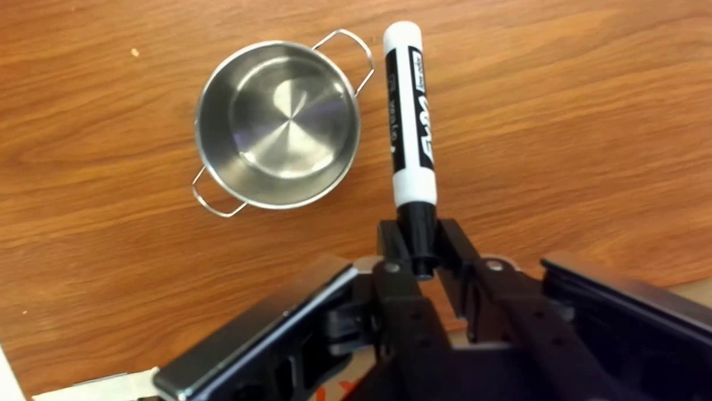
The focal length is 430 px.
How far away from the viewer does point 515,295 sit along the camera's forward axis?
10.6cm

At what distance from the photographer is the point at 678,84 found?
32.0cm

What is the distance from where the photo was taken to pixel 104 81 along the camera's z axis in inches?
12.30

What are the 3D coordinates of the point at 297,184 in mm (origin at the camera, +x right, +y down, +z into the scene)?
(-42, -11, 309)

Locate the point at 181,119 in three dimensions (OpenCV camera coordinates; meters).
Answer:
(-0.131, -0.061, 0.320)

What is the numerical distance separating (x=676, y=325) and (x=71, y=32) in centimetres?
37.4

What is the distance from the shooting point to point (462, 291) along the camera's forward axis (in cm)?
13.5

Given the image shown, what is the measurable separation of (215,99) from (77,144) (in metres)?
0.140

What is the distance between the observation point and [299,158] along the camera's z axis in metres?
0.321

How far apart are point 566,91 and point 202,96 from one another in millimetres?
255

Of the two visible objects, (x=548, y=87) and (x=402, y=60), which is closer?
(x=402, y=60)

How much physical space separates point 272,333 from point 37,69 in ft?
1.069

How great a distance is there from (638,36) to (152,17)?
0.346m

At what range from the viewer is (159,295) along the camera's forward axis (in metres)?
0.357

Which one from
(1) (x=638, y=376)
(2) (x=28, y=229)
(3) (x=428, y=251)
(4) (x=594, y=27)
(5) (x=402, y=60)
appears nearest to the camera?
(1) (x=638, y=376)

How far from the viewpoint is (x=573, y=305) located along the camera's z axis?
11.5 cm

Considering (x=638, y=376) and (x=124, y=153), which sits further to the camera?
(x=124, y=153)

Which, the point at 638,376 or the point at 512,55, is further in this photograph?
the point at 512,55

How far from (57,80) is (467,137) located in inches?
12.07

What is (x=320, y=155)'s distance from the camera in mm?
319

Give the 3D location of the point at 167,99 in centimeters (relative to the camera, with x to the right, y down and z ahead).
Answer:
(-14.0, -7.5, 31.6)

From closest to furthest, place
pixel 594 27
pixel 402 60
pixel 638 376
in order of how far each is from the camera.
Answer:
pixel 638 376 < pixel 402 60 < pixel 594 27

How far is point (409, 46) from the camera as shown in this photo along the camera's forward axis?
0.196m
